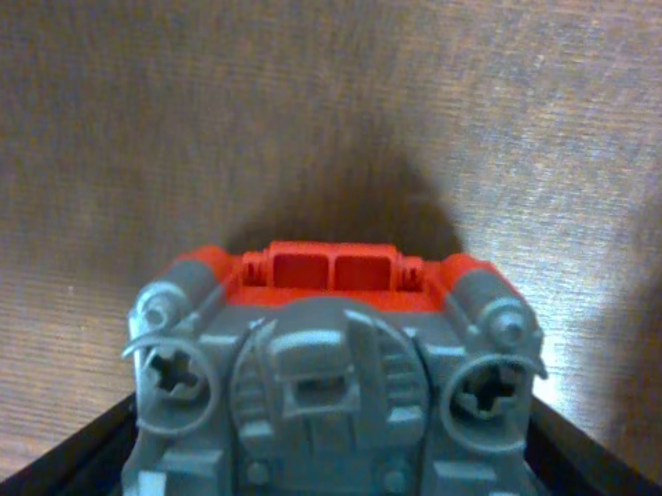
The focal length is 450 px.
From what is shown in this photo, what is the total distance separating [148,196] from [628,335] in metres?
0.12

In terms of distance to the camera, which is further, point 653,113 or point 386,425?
point 653,113

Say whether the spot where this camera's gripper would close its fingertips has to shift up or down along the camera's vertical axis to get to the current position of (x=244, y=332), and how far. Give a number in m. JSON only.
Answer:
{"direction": "up", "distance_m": 0.021}

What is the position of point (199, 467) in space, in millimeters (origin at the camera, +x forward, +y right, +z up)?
(67, -20, -33)

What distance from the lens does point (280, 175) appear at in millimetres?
107

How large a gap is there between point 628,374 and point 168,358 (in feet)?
0.37

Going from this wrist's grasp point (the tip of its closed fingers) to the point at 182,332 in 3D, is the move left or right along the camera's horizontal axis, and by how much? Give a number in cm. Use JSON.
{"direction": "left", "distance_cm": 1.9}

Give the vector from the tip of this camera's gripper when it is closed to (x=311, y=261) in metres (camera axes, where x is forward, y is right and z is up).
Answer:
(0.001, -0.001, 0.032)

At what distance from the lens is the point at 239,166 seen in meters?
0.11

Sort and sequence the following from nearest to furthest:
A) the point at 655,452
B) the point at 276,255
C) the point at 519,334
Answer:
the point at 519,334, the point at 276,255, the point at 655,452

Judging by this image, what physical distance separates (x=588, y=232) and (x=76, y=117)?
0.414 feet

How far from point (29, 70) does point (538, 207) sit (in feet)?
0.41

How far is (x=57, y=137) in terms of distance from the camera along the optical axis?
107 mm

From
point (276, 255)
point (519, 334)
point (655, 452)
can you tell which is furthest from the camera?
point (655, 452)

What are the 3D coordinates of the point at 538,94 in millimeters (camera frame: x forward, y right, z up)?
(101, 46, 34)

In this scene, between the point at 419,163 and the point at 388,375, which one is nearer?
the point at 388,375

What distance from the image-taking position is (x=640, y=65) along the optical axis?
9.9 cm

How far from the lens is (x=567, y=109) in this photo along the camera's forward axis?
0.10 metres

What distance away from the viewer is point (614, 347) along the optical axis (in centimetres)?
11.4

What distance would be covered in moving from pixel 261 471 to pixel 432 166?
0.07 m

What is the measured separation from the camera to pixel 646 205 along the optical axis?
0.347 ft

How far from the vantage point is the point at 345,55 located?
0.10 m

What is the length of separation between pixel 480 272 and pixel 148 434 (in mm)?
61

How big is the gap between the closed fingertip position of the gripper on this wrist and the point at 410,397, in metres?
0.03

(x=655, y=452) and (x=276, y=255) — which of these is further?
(x=655, y=452)

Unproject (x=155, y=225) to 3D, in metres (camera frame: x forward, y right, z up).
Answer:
(0.111, -0.044, 0.006)

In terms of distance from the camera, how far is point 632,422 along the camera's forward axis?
118 millimetres
